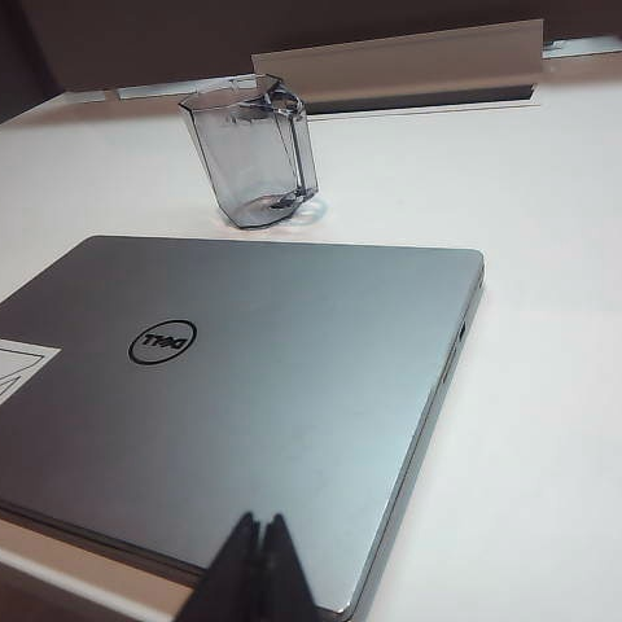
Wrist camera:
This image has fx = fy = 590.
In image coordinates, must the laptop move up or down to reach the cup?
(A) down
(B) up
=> (B)
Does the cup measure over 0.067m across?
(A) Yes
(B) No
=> (A)
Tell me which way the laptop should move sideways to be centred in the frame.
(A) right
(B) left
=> (A)
